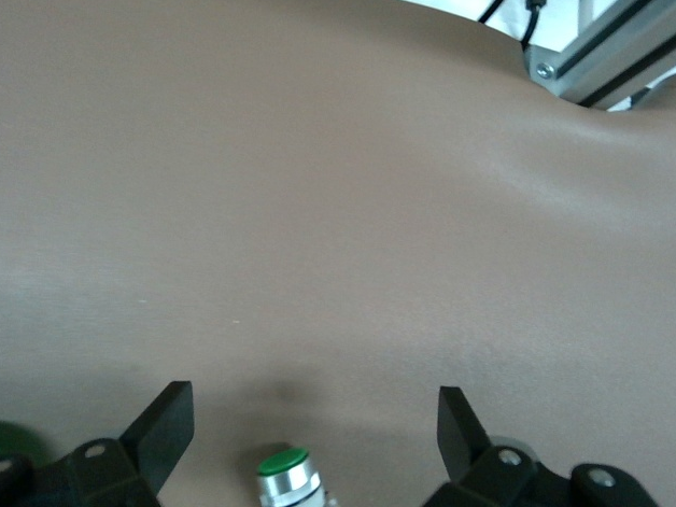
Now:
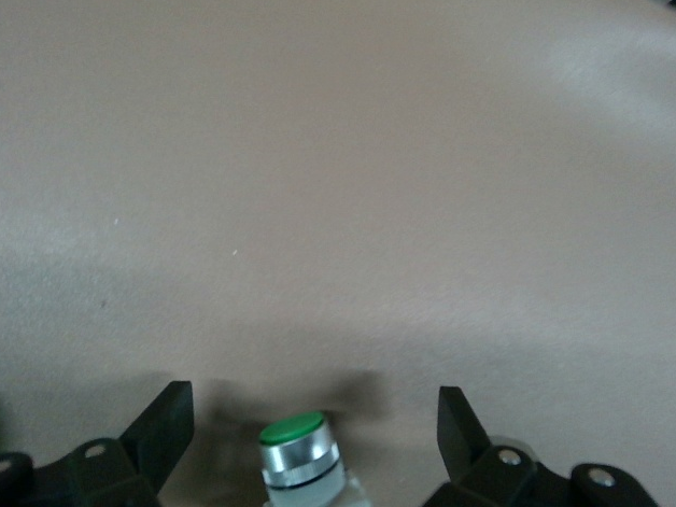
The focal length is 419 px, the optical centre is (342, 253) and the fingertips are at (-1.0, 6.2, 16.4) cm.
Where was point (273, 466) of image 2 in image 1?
[268, 492]
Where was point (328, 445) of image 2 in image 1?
[309, 475]
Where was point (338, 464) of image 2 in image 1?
[318, 490]
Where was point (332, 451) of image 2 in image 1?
[313, 479]
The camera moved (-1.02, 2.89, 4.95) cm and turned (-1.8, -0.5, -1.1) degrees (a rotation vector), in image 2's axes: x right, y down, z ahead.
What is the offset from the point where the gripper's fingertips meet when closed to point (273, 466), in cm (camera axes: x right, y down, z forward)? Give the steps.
Match in image 1: (268, 492)
Lens distortion: small
With the camera's turn undone = (268, 492) rotated by (1.8, 0.5, 1.1) degrees = (269, 473)
Disparity in y = 473 - 466 = 7 px, too small to triangulate
Depth: about 14.0 cm
Right of the camera = (x - centre x) * depth / focal length = (273 - 342) * 14.0 / 419 = -2.3 cm
Down from the camera = (y - centre y) * depth / focal length = (466 - 253) * 14.0 / 419 = 7.1 cm
From the fingertips = (right, down, depth) - fingertips = (-2.3, 7.1, 14.0) - (-1.0, 6.2, 16.4) = (-1.3, 0.9, -2.4) cm
Is that point where the fingertips would close? maybe
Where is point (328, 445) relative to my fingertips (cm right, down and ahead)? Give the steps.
Match in image 1: (309, 475)
Lens distortion: small
With the camera's turn undone = (309, 475) rotated by (1.8, 0.5, 1.1) degrees = (309, 458)
Disparity in x = 309 - 328 = -19 px
Pixels from centre = 309 - 342 = -33 px
Depth = (focal length * move right - pixels from centre * move ahead) / disparity = (419 * (-1.02) - (-33) * 4.95) / (-19) = (-427.38 - (-163.35)) / (-19) = -264.03 / (-19) = 13.9 cm
Right of the camera = (x - centre x) * depth / focal length = (328 - 342) * 13.9 / 419 = -0.5 cm
Down from the camera = (y - centre y) * depth / focal length = (445 - 253) * 13.9 / 419 = 6.4 cm
From the fingertips = (right, down, depth) - fingertips = (-0.5, 6.4, 13.9) - (-1.0, 6.2, 16.4) = (0.5, 0.2, -2.5) cm
Is that point where the fingertips would close? maybe
